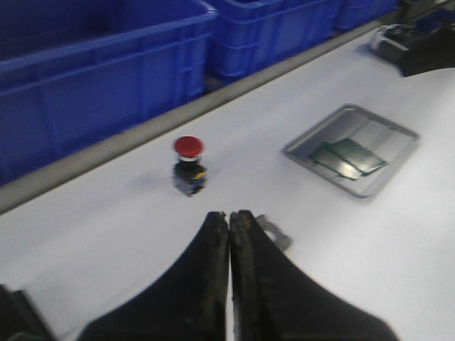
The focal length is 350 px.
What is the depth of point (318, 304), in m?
0.064
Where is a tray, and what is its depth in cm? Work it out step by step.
Pixel: (389, 140)
Opposite edges: (316, 125), (396, 170)
Apparent size = √((396 - 316)² + (170 - 125)²) = 92 px
True size ≈ 15.1 cm
Depth = focal length × true size / apparent size = 350 × 15.1 / 92 = 57.4 cm
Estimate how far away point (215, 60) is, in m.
0.656
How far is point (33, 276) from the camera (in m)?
0.365
